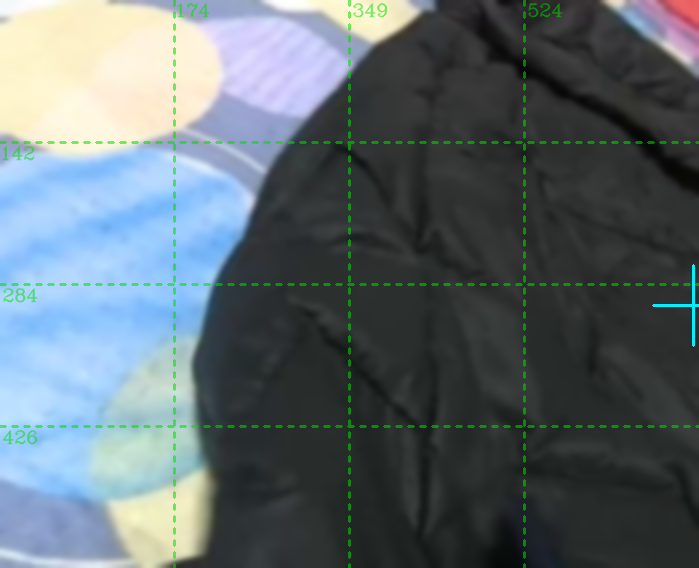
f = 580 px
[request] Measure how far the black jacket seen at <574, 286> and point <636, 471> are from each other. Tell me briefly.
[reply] Somewhere around 6.6 cm.
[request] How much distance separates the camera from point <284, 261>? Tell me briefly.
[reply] Roughly 12.9 cm.
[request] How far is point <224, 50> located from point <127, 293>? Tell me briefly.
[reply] It comes to 13.3 cm.
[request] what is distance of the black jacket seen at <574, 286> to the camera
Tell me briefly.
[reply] Approximately 17.4 cm.
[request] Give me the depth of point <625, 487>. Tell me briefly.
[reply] It's about 12.6 cm away.
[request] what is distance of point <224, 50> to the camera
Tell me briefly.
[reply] Roughly 22.3 cm from the viewpoint.
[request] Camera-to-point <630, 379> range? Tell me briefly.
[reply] Point <630, 379> sits about 15.2 cm away.
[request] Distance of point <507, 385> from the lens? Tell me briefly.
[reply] Estimated at 13.1 cm.
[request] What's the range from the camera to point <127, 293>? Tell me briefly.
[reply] 13.3 cm, roughly.
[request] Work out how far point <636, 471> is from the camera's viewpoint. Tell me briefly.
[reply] Looks like 12.7 cm.
